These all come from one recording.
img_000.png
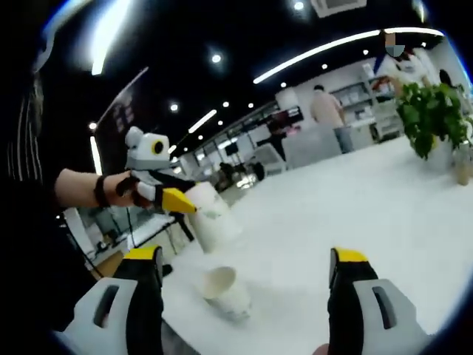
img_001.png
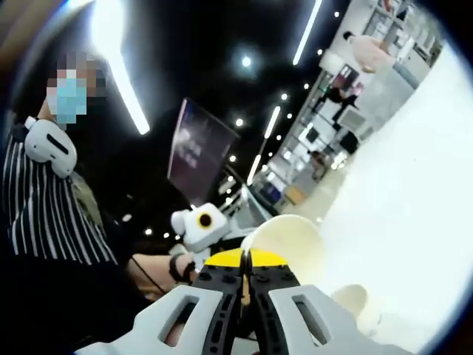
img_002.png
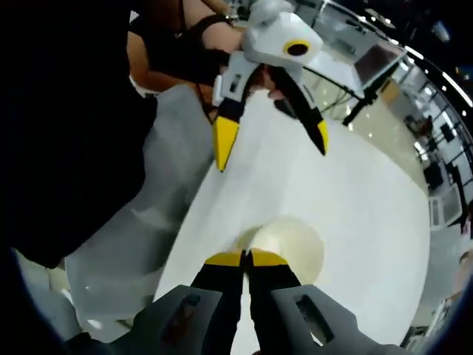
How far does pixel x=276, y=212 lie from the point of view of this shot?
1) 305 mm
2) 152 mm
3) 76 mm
1
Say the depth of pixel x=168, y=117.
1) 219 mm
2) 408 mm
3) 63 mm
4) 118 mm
1
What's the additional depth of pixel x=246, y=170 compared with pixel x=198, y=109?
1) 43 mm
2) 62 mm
2
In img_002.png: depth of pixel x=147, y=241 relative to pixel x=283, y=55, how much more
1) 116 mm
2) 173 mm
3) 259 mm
1
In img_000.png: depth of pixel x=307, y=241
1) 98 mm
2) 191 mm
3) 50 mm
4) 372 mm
4
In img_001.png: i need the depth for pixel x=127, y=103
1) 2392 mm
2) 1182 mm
2
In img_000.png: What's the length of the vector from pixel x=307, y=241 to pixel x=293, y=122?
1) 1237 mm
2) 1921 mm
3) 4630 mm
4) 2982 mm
4
